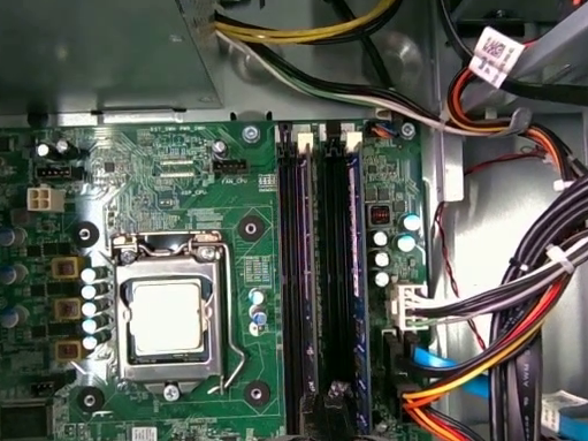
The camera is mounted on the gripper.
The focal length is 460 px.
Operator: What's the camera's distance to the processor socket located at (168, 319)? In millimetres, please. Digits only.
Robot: 200
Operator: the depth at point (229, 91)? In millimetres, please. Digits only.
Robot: 222
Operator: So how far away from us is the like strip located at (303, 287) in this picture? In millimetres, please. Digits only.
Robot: 204
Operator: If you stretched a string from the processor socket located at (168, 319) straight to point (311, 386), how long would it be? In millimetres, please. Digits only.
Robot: 70
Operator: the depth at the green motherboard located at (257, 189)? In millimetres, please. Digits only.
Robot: 211
